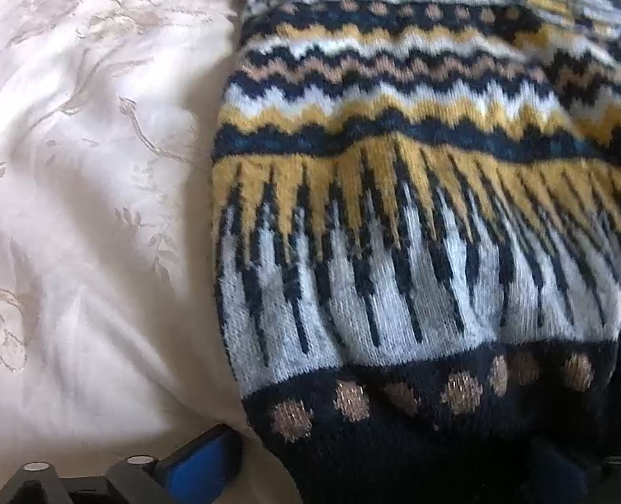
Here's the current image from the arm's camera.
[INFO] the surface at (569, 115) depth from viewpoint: 20 centimeters.
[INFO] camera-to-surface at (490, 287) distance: 13 centimeters.
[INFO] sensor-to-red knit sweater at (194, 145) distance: Not in frame.
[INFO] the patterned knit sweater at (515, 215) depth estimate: 15 centimeters.
